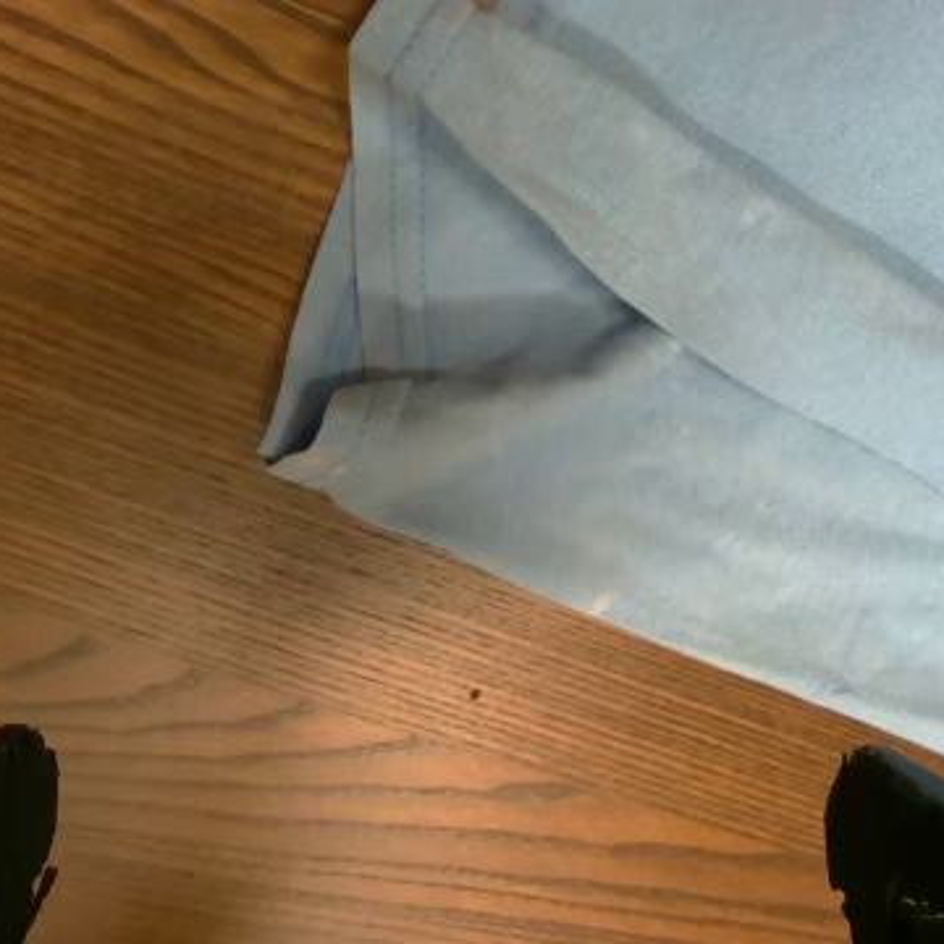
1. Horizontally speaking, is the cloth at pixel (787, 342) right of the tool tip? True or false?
True.
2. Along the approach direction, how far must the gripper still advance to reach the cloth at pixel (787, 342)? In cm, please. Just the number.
11.8
